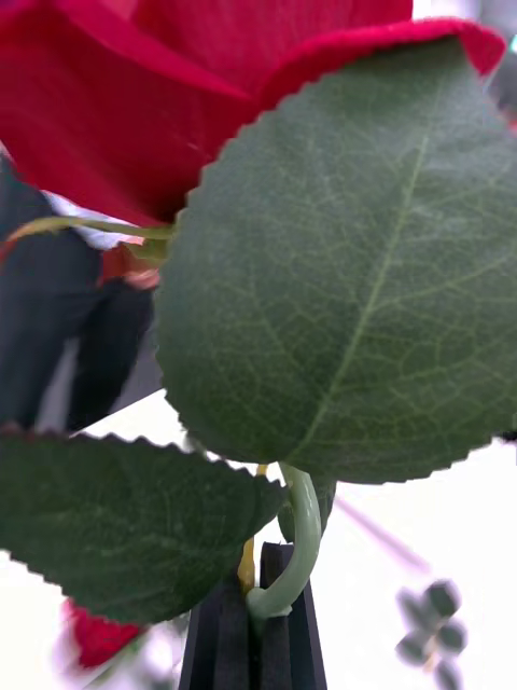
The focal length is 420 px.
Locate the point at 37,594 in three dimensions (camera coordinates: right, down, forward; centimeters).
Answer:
(-22.0, 25.1, 42.0)

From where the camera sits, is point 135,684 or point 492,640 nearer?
point 135,684

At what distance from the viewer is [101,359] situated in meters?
0.976

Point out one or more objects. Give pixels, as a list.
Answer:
- red rose [204, 98]

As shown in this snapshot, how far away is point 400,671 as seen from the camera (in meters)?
0.485

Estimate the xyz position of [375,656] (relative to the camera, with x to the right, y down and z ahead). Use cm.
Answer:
(13.9, 36.4, 48.8)

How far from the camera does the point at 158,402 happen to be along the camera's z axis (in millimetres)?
706

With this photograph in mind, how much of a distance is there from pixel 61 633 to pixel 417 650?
16.17 inches

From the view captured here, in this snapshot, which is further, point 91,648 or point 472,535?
point 472,535

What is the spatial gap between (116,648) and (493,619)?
1.693 ft

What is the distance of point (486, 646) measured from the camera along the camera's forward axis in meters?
0.549

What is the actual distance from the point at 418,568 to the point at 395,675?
16.4 centimetres

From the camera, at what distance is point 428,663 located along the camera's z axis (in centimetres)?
50.3

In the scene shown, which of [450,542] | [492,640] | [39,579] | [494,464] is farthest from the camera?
[494,464]

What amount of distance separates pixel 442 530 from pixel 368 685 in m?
0.298

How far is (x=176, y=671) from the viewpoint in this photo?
409 millimetres

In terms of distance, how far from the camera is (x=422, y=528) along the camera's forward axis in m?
0.675

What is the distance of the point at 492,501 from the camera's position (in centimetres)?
79.9
